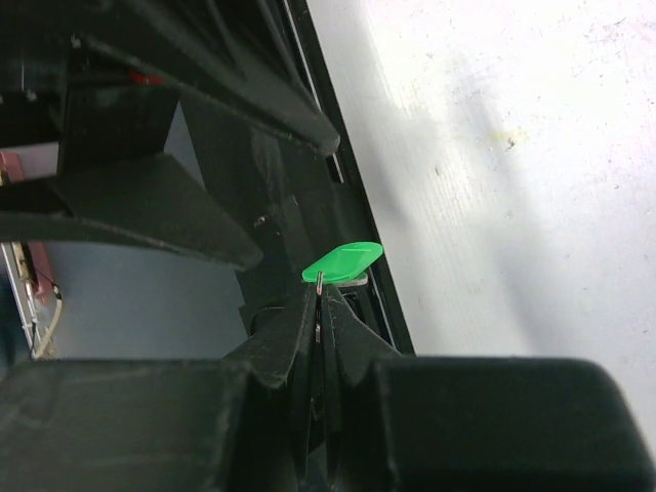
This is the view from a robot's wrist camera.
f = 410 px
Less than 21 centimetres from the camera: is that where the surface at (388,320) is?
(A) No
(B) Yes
(A)
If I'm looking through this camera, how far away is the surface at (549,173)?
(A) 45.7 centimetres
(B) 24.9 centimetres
(B)
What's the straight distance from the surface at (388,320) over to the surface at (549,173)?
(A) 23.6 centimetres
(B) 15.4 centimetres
(B)
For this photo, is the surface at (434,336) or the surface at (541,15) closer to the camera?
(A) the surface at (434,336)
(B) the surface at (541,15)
(B)
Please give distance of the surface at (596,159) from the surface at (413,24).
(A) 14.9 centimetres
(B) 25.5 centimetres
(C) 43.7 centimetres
(A)
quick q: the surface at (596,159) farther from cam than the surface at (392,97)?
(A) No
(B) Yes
(A)
